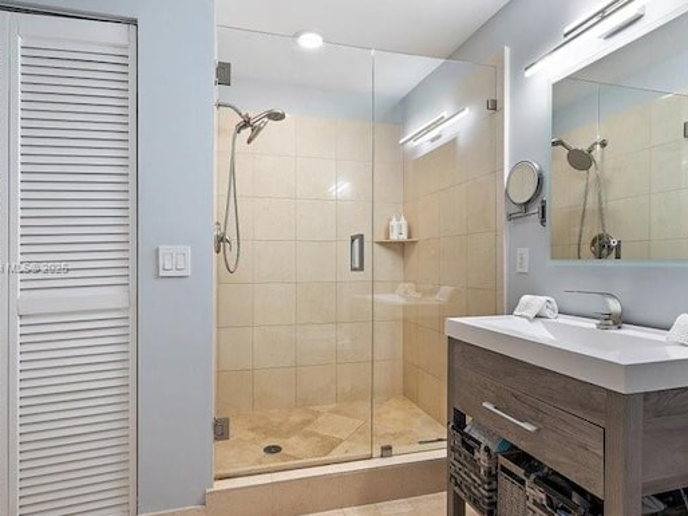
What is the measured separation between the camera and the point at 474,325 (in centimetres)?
156

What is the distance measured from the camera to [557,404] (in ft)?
3.92

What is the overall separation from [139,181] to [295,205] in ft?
2.52

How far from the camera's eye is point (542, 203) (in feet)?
6.49

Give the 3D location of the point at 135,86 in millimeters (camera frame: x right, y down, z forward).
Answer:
(-779, -638, 1574)

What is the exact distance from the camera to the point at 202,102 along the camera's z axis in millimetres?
1629

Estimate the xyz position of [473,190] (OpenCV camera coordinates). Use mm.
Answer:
(671, -348, 2287)

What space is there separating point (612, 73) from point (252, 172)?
151 centimetres

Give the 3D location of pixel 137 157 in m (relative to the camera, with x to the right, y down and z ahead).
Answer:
(-0.77, -0.37, 1.57)

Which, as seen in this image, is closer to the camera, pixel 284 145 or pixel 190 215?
pixel 190 215

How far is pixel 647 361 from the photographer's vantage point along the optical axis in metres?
1.01

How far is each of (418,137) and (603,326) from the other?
1.25 metres

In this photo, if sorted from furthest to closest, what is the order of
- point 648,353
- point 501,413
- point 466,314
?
point 466,314 → point 501,413 → point 648,353

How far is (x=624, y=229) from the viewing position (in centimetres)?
160

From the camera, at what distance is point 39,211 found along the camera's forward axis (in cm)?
147

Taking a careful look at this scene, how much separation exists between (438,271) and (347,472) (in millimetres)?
1087

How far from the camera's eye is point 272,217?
207 cm

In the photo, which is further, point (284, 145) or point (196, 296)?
point (284, 145)

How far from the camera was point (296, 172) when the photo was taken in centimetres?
215

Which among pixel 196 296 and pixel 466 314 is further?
pixel 466 314

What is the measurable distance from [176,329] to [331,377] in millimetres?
908

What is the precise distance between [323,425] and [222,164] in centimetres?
136

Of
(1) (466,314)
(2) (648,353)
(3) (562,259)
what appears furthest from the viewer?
(1) (466,314)
